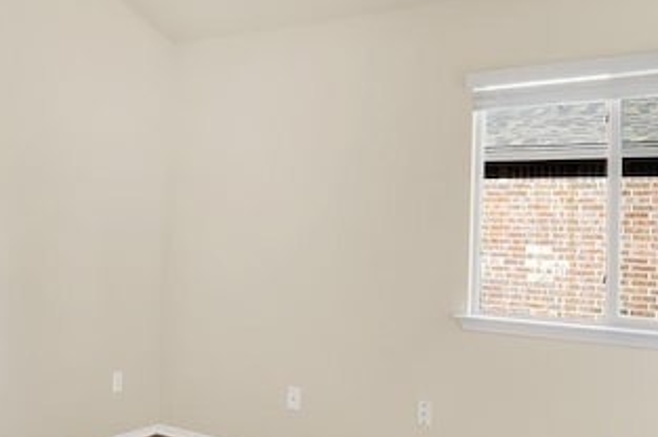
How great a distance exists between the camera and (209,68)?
4246 mm

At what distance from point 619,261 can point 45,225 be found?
2.81 meters

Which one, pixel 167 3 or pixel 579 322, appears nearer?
pixel 579 322

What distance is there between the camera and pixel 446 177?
11.5ft

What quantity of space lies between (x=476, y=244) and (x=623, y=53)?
1076mm

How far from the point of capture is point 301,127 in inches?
154

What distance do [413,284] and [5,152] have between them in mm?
2162

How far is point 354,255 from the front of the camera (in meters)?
3.74

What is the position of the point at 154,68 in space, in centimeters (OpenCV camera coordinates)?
(-111, -95, 426)

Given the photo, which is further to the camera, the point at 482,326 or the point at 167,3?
the point at 167,3

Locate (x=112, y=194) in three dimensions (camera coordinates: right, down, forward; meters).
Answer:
(-1.28, -0.14, 3.98)

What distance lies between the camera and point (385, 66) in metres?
3.66

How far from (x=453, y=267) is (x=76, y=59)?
7.59 feet

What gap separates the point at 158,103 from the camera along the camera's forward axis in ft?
14.1

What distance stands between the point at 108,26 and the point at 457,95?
6.67 feet

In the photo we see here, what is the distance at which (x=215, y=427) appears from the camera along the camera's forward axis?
4.15 m

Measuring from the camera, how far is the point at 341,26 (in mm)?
3788

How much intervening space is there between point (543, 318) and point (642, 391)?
501mm

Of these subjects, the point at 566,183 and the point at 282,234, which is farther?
the point at 282,234

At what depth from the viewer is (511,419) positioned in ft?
10.8

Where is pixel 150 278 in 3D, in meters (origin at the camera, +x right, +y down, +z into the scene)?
(-1.12, 0.37, 4.26)
